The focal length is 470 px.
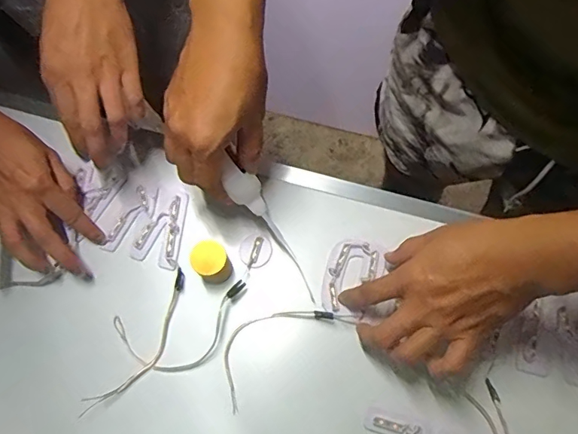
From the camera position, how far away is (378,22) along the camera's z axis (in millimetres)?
1321

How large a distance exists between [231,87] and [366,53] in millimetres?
1104

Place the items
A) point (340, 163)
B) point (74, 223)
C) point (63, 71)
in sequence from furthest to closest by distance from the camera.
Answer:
point (340, 163)
point (74, 223)
point (63, 71)

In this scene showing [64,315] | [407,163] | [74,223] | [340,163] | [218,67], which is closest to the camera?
[218,67]

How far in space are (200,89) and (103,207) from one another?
0.209 metres

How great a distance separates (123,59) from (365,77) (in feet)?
3.589

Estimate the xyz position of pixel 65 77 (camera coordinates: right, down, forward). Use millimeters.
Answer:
(-186, -116, 392)

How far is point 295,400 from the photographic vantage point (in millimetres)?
541

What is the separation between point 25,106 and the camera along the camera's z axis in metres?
0.533

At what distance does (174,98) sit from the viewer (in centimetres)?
37.3

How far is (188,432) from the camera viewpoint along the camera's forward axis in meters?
0.540

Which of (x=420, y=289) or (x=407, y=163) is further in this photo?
(x=407, y=163)

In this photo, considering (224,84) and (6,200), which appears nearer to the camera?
(224,84)

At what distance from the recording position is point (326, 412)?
52.5 cm

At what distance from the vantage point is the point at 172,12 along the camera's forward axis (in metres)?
0.541

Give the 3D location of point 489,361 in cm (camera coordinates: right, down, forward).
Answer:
(18.6, 13.4, 43.7)

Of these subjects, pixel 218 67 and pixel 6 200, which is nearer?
pixel 218 67

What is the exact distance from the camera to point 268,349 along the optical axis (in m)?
0.573

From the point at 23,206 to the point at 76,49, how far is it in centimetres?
14.4

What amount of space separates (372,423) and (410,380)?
52 mm

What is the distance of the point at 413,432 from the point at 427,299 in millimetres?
128

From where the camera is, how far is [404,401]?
42.5cm

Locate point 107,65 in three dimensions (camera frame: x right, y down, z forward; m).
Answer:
(-0.153, -0.128, 0.397)
